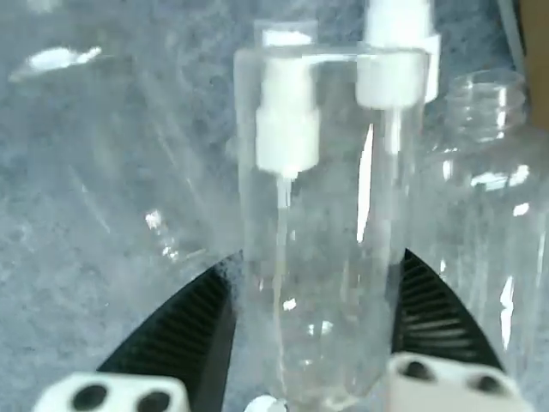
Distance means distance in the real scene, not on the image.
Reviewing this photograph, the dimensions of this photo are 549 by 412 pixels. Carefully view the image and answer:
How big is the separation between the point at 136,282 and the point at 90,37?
9.7 cm

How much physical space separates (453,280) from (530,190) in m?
0.048

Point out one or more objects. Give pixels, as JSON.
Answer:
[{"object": "held bottle", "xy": [317, 172]}]

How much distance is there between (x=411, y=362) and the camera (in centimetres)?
7.8

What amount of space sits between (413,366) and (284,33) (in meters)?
0.093

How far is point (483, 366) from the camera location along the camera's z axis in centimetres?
7.8

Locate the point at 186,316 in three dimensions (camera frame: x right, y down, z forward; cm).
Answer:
(-2.3, 2.9, 10.1)

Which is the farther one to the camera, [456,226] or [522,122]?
[456,226]

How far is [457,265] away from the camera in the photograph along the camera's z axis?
0.538ft

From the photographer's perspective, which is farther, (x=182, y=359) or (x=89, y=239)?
(x=89, y=239)

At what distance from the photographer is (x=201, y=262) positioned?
159mm

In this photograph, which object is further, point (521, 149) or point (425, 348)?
point (521, 149)

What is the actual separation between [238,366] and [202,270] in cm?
6.0

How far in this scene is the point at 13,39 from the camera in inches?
4.41

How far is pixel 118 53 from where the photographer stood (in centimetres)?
11.5

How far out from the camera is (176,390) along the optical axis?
7.4cm

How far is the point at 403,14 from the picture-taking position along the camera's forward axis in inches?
3.89

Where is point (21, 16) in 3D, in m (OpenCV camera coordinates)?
(-0.071, -0.053, 0.109)
